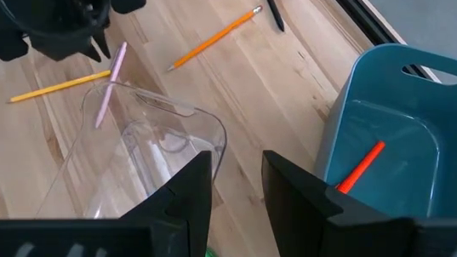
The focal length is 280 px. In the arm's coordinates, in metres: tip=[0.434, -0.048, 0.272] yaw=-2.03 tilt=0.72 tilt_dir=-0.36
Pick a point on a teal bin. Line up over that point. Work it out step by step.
Teal bin: pixel (408, 111)
Where the gripper would land: (239, 200)
Offset right in the image: about 0.240 m
Offset up in the image: about 0.120 m
Image right, in the arm's axes = (cos(yaw), sin(yaw)) = (cos(-2.03), sin(-2.03)) = (-0.443, -0.896)
Image up, in the arm's axes = (-sin(yaw), cos(yaw)) = (0.896, -0.443)
Move = offset right * image right + offset up * image up = 0.240 * (-0.443, -0.896) + 0.120 * (0.896, -0.443) = (0.001, -0.268) m
Goal = tip + move = (0.434, -0.048) + (0.001, -0.268) = (0.435, -0.316) m
Length of the move = sqrt(0.001^2 + (-0.268)^2) = 0.268 m
Lined up before the move (within 0.02 m)? 0.268 >= 0.02, so no
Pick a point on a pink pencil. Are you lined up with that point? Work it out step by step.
Pink pencil: pixel (120, 54)
Where the gripper would land: (239, 200)
Offset right in the image: about -0.185 m
Offset up in the image: about 0.225 m
Image right, in the arm's axes = (cos(yaw), sin(yaw)) = (cos(-2.03), sin(-2.03)) = (-0.443, -0.896)
Image up, in the arm's axes = (-sin(yaw), cos(yaw)) = (0.896, -0.443)
Move = offset right * image right + offset up * image up = -0.185 * (-0.443, -0.896) + 0.225 * (0.896, -0.443) = (0.284, 0.066) m
Goal = tip + move = (0.434, -0.048) + (0.284, 0.066) = (0.718, 0.018) m
Length of the move = sqrt(0.284^2 + 0.066^2) = 0.292 m
Lined up (within 0.02 m)? 0.292 >= 0.02, so no
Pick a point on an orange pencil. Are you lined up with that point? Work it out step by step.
Orange pencil: pixel (248, 15)
Where the gripper would land: (239, 200)
Offset right in the image: about 0.024 m
Offset up in the image: about 0.294 m
Image right, in the arm's axes = (cos(yaw), sin(yaw)) = (cos(-2.03), sin(-2.03)) = (-0.443, -0.896)
Image up, in the arm's axes = (-sin(yaw), cos(yaw)) = (0.896, -0.443)
Move = offset right * image right + offset up * image up = 0.024 * (-0.443, -0.896) + 0.294 * (0.896, -0.443) = (0.253, -0.152) m
Goal = tip + move = (0.434, -0.048) + (0.253, -0.152) = (0.687, -0.200) m
Length of the move = sqrt(0.253^2 + (-0.152)^2) = 0.295 m
Lined up (within 0.02 m)? 0.295 >= 0.02, so no
